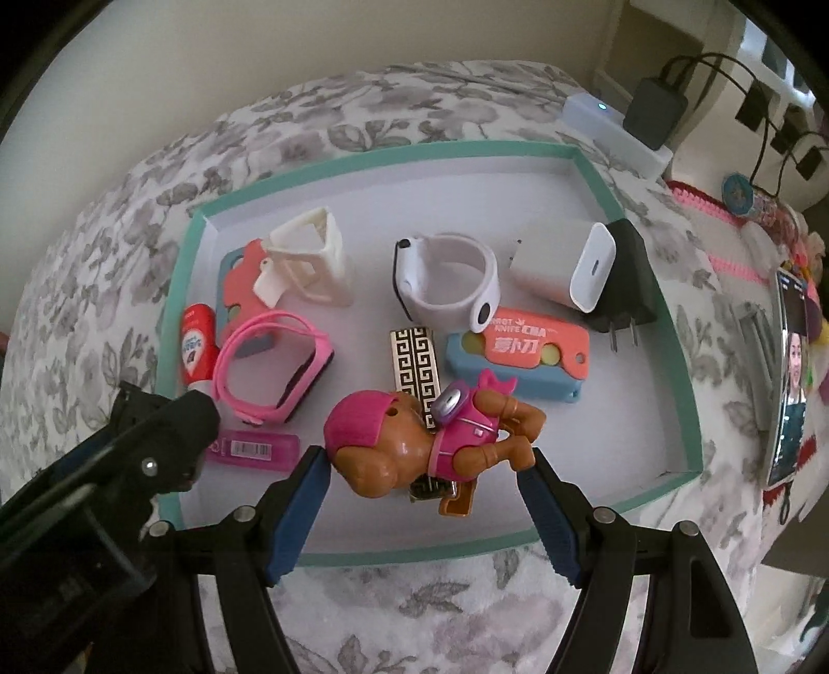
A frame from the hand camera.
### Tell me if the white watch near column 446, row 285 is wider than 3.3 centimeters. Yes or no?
Yes

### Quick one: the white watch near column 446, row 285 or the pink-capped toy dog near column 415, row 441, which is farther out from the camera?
The white watch

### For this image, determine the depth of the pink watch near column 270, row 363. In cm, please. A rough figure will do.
About 17 centimeters

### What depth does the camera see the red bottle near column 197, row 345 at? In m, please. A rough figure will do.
About 0.16 meters

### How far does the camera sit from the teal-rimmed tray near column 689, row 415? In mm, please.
About 126 millimeters

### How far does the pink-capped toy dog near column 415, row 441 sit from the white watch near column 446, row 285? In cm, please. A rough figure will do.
About 10 centimeters

